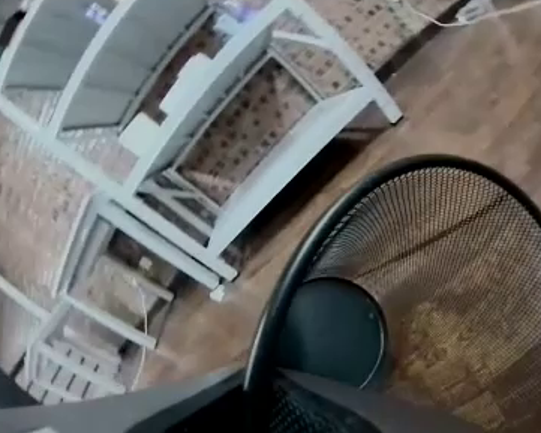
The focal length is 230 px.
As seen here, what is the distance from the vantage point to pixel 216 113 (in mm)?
1220

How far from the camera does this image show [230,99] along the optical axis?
120.9cm

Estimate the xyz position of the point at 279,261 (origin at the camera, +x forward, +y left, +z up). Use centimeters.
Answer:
(75.2, -3.1, -15.0)

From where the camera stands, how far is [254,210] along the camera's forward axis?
846mm

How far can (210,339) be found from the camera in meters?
0.736

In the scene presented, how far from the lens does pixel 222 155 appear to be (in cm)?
132.8

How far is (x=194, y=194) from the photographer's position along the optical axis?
128.9cm

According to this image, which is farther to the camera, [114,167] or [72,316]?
[72,316]

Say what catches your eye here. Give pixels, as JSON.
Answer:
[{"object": "wastebasket", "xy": [447, 286]}]

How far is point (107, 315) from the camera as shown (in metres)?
1.145

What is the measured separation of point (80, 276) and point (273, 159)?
47.97 inches

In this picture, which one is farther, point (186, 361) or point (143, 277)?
point (143, 277)

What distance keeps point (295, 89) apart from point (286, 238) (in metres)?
0.882

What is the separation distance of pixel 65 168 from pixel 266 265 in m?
1.524

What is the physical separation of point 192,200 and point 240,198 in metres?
0.488

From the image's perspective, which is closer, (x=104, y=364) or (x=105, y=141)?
(x=105, y=141)

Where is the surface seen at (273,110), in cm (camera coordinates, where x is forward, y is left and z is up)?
(124.9, -1.7, 59.7)

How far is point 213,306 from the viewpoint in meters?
0.922
